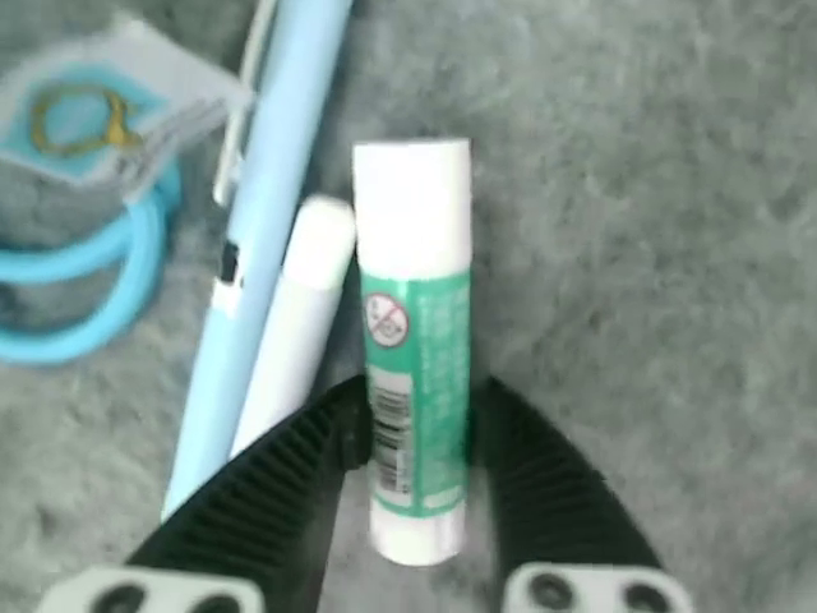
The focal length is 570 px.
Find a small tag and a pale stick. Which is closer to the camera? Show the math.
Small tag: pixel (116, 104), depth: about 7.5 cm
Pale stick: pixel (300, 321), depth: about 10.7 cm
Depths: 7.5 < 10.7
Closer to the camera: small tag
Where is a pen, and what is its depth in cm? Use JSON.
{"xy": [262, 192], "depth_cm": 10.1}
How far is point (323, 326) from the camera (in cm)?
10.9
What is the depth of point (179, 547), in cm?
8.0
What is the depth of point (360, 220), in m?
0.101
